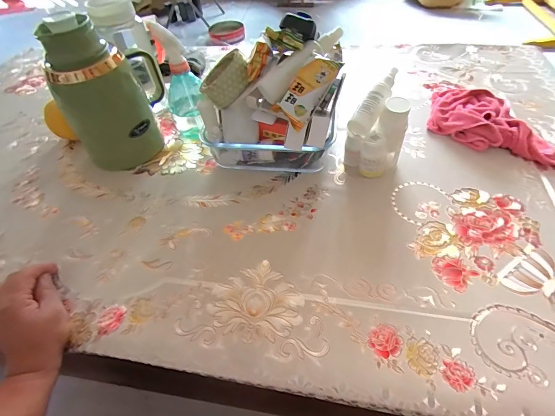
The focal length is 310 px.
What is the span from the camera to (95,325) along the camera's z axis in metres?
0.37

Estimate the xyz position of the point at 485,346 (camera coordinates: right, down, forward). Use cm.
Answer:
(22.0, 14.6, 33.0)

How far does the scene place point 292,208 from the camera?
468 millimetres

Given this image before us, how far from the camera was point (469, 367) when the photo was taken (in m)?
0.32

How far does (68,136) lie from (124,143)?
227 millimetres

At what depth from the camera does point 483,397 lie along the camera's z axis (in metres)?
0.30

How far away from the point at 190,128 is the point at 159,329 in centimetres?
36.5

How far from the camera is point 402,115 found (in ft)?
1.47

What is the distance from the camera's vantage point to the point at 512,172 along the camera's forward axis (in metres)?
0.48

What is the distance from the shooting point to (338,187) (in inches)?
19.35

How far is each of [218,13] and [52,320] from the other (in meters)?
2.54

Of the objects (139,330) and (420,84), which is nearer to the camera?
(139,330)

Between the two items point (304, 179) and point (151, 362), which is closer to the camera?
point (151, 362)

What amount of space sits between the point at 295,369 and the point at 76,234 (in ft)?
1.21

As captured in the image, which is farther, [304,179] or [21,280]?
[304,179]

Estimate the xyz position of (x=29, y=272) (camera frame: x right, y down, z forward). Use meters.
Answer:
(-0.296, 0.078, 0.373)

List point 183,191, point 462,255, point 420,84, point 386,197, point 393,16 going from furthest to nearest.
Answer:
point 393,16, point 420,84, point 183,191, point 386,197, point 462,255

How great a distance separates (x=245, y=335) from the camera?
1.165 feet

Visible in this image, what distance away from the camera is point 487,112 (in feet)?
1.68

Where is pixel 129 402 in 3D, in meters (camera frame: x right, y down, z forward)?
(-0.442, 0.582, 0.934)

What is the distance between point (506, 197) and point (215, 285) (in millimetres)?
428

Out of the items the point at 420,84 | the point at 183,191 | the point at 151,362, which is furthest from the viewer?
the point at 420,84

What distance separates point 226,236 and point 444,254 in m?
0.29
